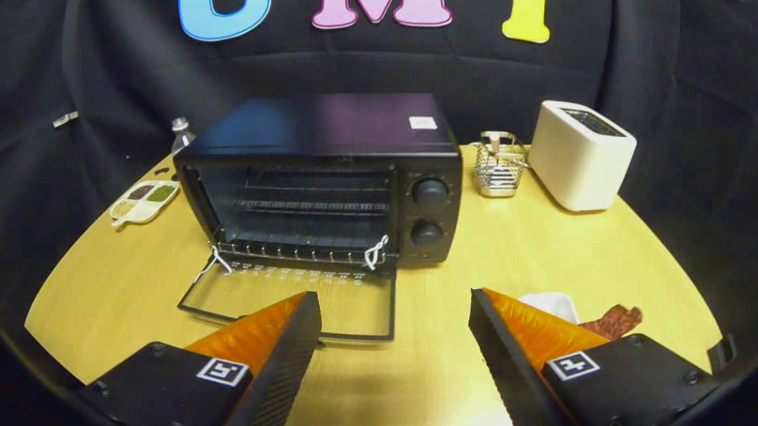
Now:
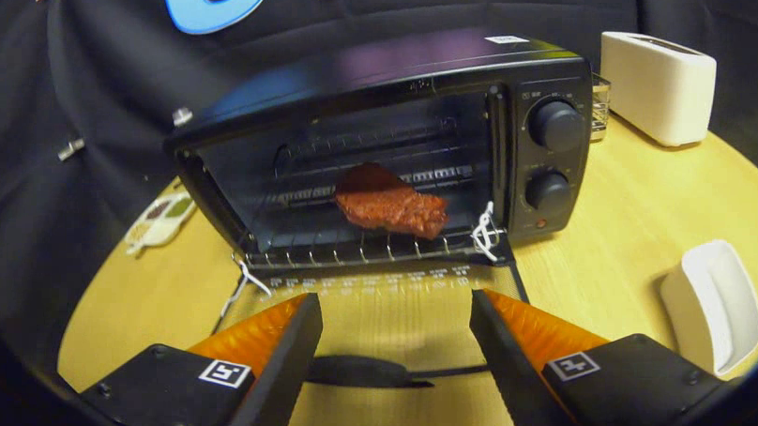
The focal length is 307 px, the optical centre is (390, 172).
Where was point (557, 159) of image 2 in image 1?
[432, 216]
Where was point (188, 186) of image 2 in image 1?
[184, 187]
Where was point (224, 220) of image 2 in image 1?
[206, 216]
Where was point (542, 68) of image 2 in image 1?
[425, 159]
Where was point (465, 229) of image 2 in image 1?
[364, 249]
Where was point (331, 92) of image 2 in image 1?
[292, 152]
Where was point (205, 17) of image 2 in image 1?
[210, 26]
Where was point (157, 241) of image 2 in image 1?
[138, 219]
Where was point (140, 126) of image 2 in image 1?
[133, 111]
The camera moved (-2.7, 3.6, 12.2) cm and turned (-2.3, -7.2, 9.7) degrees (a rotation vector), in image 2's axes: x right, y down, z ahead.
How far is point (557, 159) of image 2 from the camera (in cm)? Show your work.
Same point in image 1: (432, 216)
Lens distortion: too large to triangulate
Depth ≈ 19.3 cm
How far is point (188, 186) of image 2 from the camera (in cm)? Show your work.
Same point in image 1: (184, 187)
Lens distortion: too large to triangulate
Depth ≈ 22.1 cm
